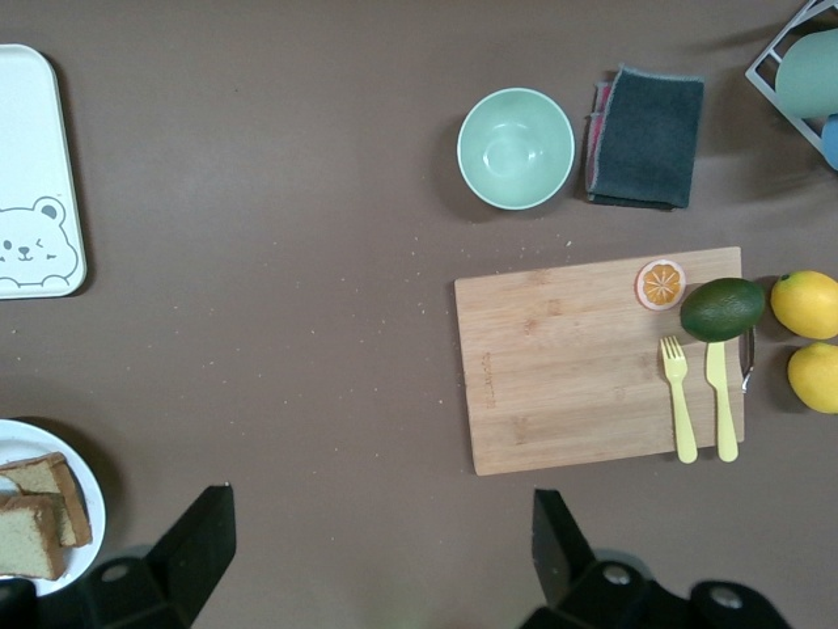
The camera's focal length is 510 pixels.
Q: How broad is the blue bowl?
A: 11.9 centimeters.
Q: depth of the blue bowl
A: 54.7 centimeters.
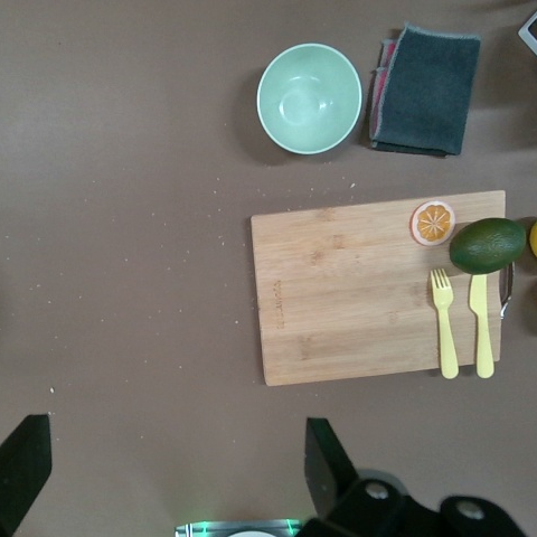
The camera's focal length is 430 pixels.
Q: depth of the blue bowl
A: 51.9 centimeters.
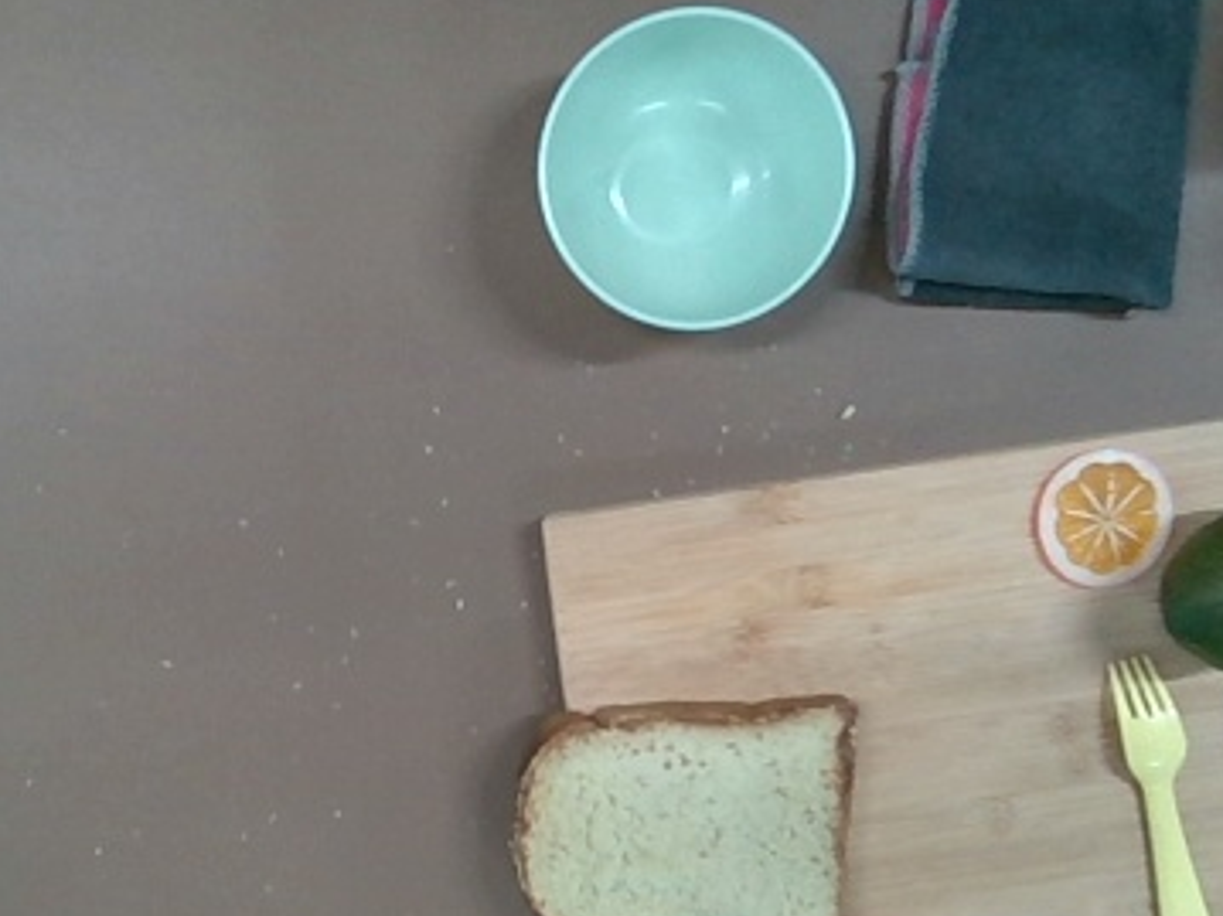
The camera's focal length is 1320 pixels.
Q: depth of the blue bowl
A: 52.7 centimeters.
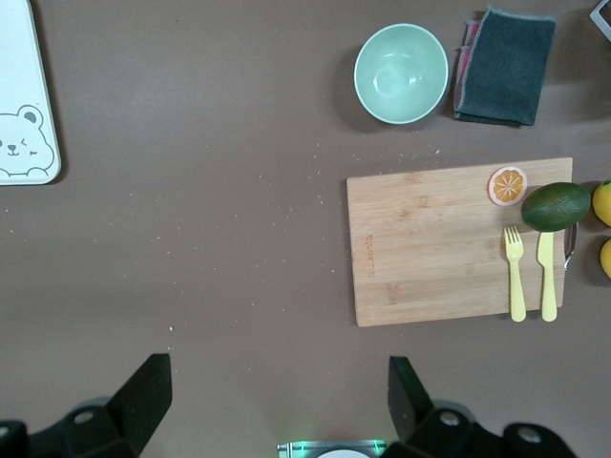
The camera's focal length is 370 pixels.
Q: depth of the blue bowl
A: 49.2 centimeters.
